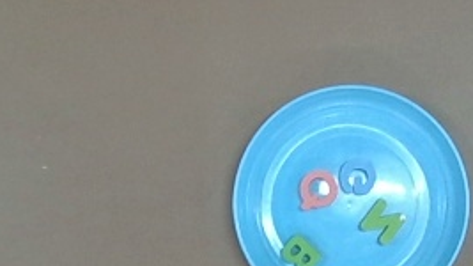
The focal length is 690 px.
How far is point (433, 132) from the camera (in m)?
0.58
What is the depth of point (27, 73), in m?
0.61
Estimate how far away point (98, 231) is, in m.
0.61
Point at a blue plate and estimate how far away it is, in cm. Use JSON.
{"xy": [349, 183], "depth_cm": 59.2}
